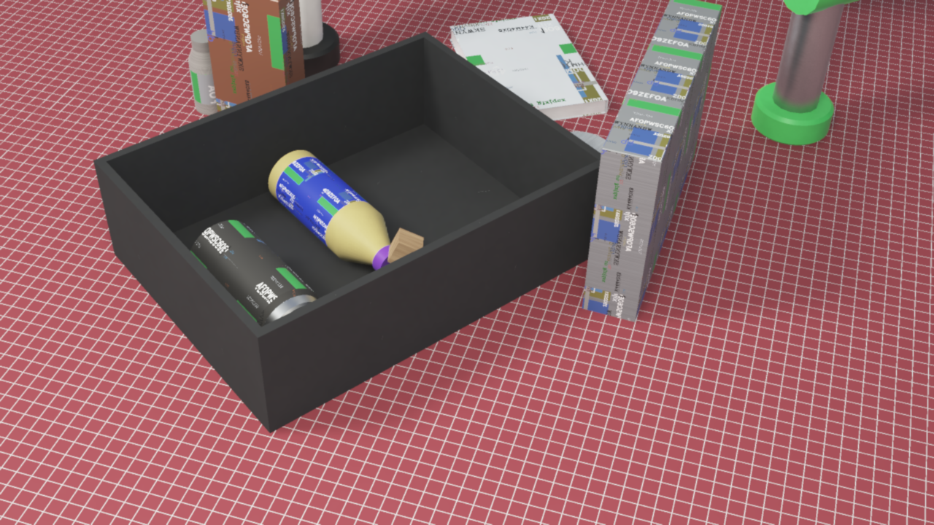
further back: the box seen at (649,158) or the book seen at (533,64)	book
closer one (pixel (145,383), pixel (594,141))	pixel (145,383)
pixel (716,375) to the box seen at (649,158) dist (cm)	22
